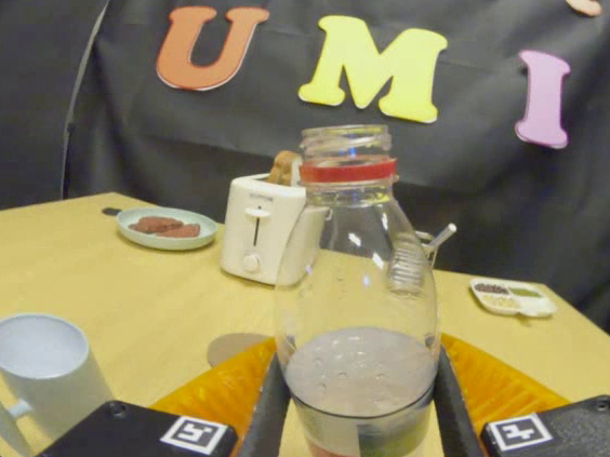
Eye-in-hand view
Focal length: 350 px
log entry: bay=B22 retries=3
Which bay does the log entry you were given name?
The log entry names bay B22.
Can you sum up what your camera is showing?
A clear bottle with a red band around its neck is right in front of me, between my gripper's fingers, with a table of kitchen things behind it.
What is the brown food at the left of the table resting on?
The brown food is on a pale round plate.
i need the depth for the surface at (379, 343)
0.100 m.
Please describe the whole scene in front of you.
I'm looking across a light yellowish-brown table with a clear bottle between my orange and black gripper fingers. A pale mug, a white toaster, a plate of brown food and a small divided dish are also on the table. Behind it hangs a black cloth with large colourful letters on it.
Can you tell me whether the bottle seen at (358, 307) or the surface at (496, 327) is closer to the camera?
The bottle seen at (358, 307).
